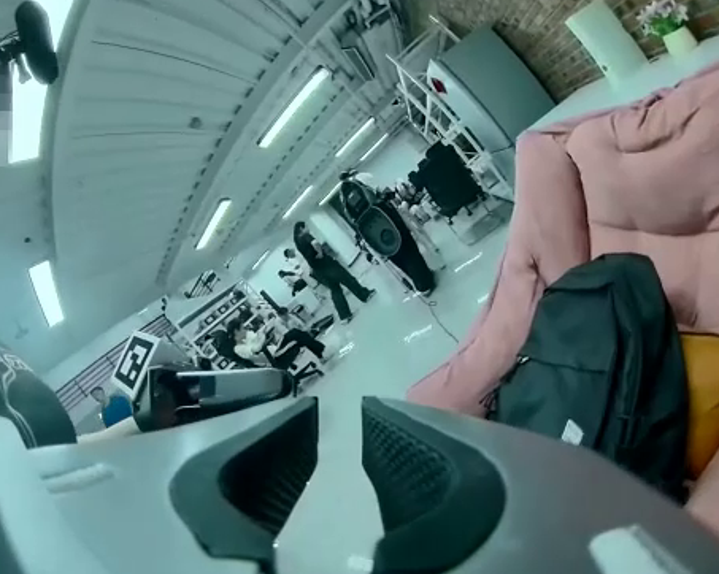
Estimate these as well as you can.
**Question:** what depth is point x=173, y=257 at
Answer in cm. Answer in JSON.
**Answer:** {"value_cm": 330.0}

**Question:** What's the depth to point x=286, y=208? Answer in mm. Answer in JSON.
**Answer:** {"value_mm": 4052}

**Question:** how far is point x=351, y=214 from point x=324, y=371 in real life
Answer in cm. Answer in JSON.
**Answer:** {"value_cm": 169.4}

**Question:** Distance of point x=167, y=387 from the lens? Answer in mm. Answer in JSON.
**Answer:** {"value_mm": 174}

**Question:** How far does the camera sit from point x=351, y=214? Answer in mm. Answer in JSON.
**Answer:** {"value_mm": 2147}

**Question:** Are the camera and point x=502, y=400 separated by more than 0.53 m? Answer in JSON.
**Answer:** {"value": false}

